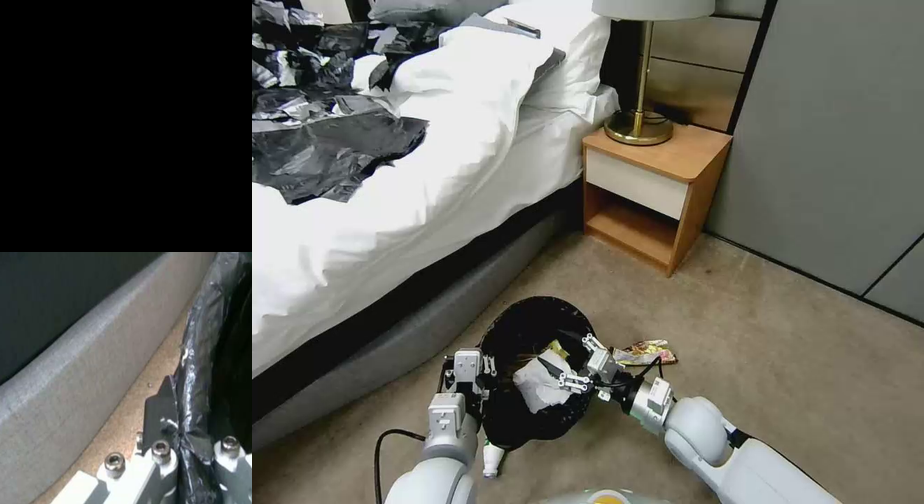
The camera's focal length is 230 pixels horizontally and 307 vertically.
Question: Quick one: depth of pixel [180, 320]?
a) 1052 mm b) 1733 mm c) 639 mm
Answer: c) 639 mm

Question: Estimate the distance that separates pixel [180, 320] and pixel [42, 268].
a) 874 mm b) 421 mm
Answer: b) 421 mm

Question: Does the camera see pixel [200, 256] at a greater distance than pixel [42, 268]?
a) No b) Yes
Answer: b) Yes

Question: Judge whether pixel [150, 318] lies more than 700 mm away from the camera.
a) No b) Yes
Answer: a) No

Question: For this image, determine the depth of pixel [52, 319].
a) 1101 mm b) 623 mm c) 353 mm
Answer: c) 353 mm

